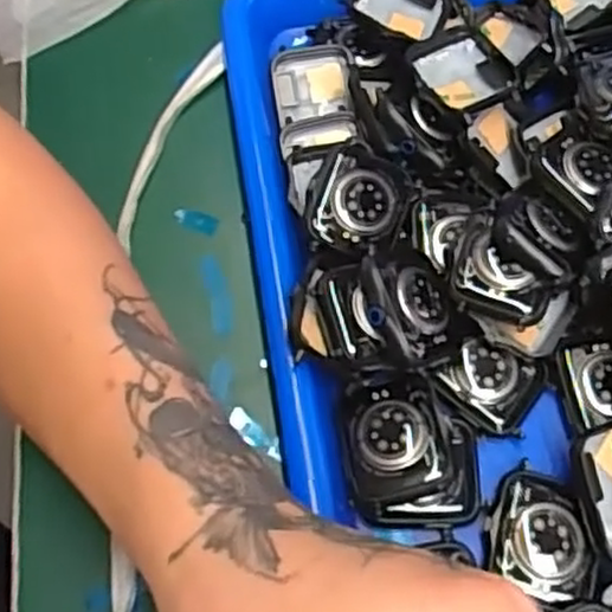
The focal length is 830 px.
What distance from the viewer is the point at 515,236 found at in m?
0.296

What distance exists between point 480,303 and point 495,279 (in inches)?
0.40

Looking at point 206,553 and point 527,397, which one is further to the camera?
point 527,397

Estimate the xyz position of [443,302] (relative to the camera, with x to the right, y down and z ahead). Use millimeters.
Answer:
(51, -2, 304)

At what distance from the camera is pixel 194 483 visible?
223 mm

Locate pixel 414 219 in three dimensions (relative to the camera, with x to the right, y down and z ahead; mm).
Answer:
(43, -35, 322)

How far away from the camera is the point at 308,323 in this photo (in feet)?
1.002

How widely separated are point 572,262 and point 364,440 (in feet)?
0.327

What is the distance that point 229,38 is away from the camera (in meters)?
0.358

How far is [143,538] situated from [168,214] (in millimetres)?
156

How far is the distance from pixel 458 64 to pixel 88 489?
0.219 metres

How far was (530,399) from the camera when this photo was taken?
1.023ft

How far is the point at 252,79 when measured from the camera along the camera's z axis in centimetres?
35.3

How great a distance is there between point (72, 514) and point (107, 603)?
0.100 ft

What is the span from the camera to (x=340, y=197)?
0.313 m

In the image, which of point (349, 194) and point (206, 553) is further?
point (349, 194)

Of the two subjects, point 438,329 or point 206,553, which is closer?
point 206,553

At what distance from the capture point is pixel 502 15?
355mm

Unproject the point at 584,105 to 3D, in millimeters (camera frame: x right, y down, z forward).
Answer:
(113, -81, 321)

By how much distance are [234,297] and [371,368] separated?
0.229 ft

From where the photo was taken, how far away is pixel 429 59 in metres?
0.340
